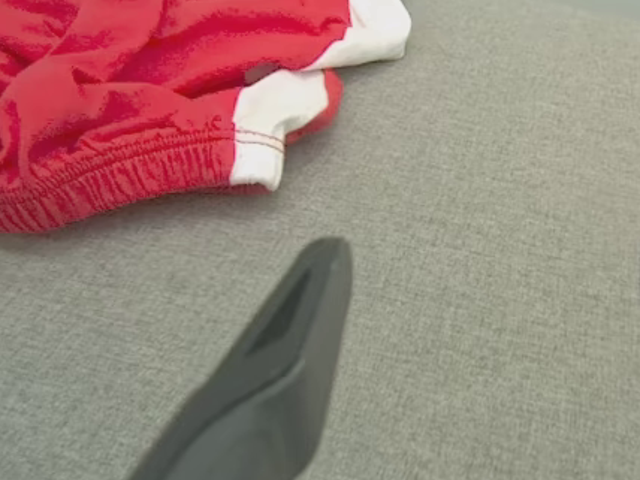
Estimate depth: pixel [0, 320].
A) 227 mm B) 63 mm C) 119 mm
A
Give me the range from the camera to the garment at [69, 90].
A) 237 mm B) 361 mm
A
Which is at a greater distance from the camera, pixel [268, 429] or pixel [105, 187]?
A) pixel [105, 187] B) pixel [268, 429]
A
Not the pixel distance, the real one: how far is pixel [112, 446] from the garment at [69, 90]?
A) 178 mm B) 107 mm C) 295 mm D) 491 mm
B
